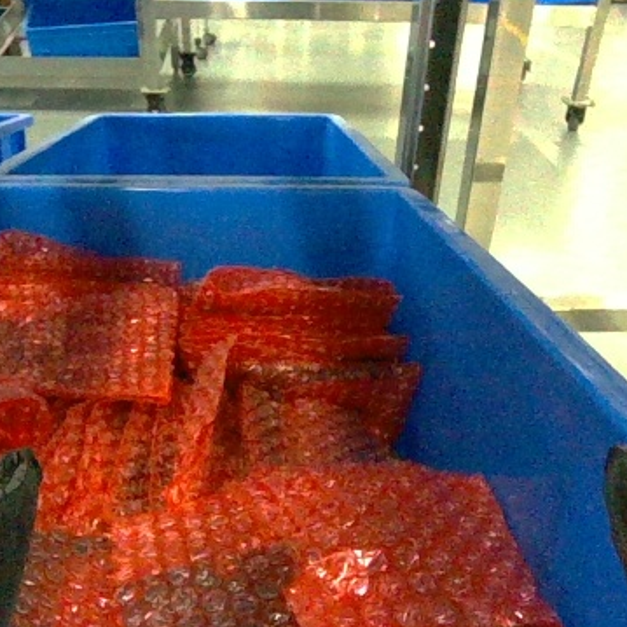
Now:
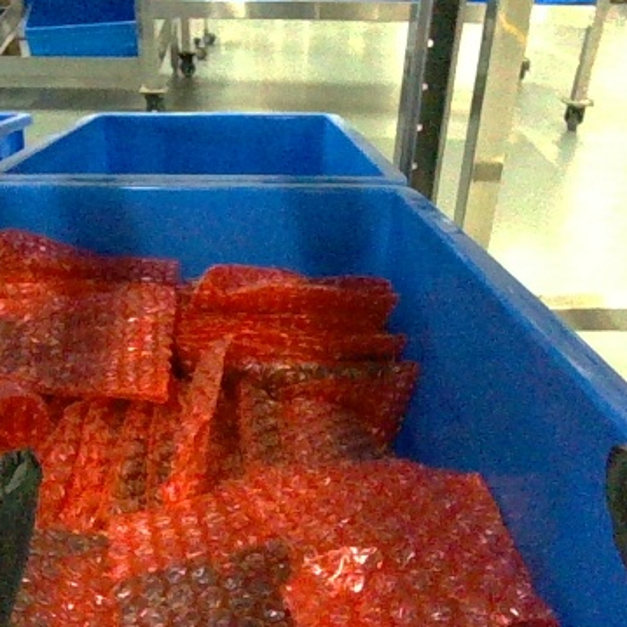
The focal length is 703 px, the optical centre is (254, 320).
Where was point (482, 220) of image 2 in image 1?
[484, 222]
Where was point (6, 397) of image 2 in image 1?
[8, 398]
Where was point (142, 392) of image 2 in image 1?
[145, 393]
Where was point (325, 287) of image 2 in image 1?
[327, 288]
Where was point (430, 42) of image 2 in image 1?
[432, 43]
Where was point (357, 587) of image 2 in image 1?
[361, 590]
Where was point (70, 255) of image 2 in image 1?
[72, 257]
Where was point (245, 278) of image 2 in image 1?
[247, 279]
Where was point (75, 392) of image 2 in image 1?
[78, 393]
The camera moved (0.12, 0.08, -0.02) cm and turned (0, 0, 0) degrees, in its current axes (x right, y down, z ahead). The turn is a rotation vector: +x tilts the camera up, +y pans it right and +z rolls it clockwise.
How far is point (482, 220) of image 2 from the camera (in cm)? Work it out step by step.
In image 1: (484, 222)
Lens distortion: small
Corrected for the turn = (484, 222) rotated by (0, 0, 0) degrees = (484, 222)
Parallax in x = 484 − 482 = 2 px, too small to triangulate
Depth ≈ 84.3 cm
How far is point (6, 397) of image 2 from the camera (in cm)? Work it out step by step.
In image 1: (8, 398)
Lens distortion: small
Corrected for the turn = (8, 398) rotated by (0, 0, 0) degrees = (8, 398)
Parallax in x = 8 − 6 = 2 px, too small to triangulate
Depth ≈ 33.4 cm
